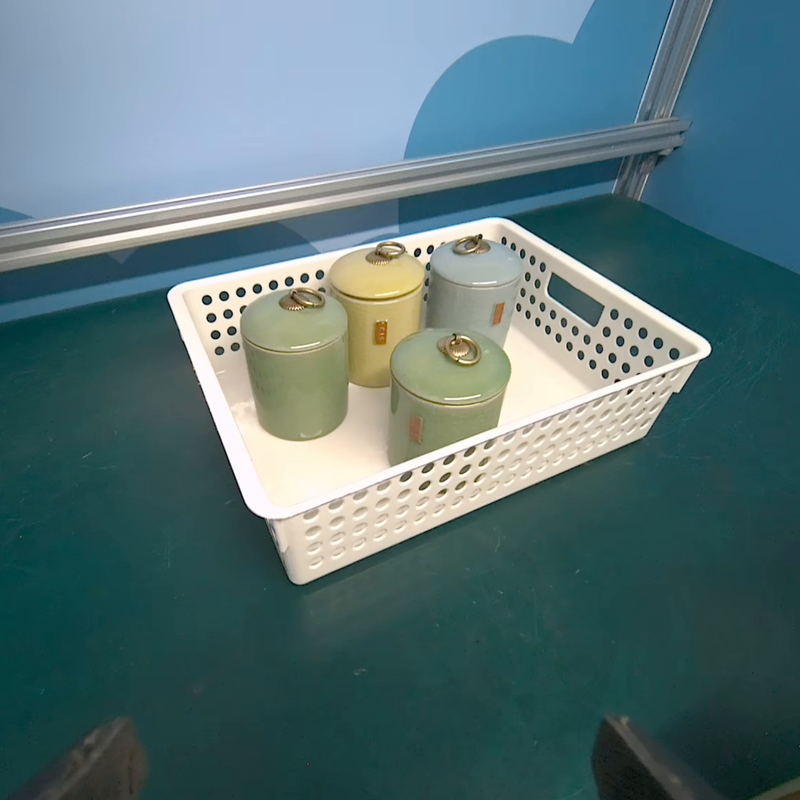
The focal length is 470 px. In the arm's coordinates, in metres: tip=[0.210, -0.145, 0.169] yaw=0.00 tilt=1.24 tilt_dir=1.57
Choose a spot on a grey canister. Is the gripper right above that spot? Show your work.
Grey canister: pixel (474, 266)
Going straight down, the gripper lands: below the picture
Offset right in the picture ≈ 0.088 m
Offset up in the picture ≈ 0.354 m
Picture right, in the arm's axes = (cos(yaw), sin(yaw)) = (cos(0.00), sin(0.00)) = (1.000, 0.000)
Picture up, in the arm's axes = (-sin(yaw), cos(yaw)) = (0.000, 1.000)
Move = offset right · picture right + offset up · picture up = 0.088 · (1.000, 0.000) + 0.354 · (0.000, 1.000) = (0.088, 0.354) m
Goal = tip + move = (0.210, -0.145) + (0.088, 0.354) = (0.298, 0.209) m
Length of the move = √(0.088² + 0.354²) = 0.365 m
Lined up (within 0.02 m)? 0.365 ≥ 0.02, so no
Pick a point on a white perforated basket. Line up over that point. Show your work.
White perforated basket: pixel (357, 509)
Going straight down, the gripper lands: below the picture
Offset right in the picture ≈ -0.006 m
Offset up in the picture ≈ 0.137 m
Picture right, in the arm's axes = (cos(yaw), sin(yaw)) = (cos(0.00), sin(0.00)) = (1.000, 0.000)
Picture up, in the arm's axes = (-sin(yaw), cos(yaw)) = (0.000, 1.000)
Move = offset right · picture right + offset up · picture up = -0.006 · (1.000, 0.000) + 0.137 · (0.000, 1.000) = (-0.006, 0.137) m
Goal = tip + move = (0.210, -0.145) + (-0.006, 0.137) = (0.204, -0.008) m
Length of the move = √((-0.006)² + 0.137²) = 0.137 m
Lined up before moving (within 0.02 m)? 0.137 ≥ 0.02, so no
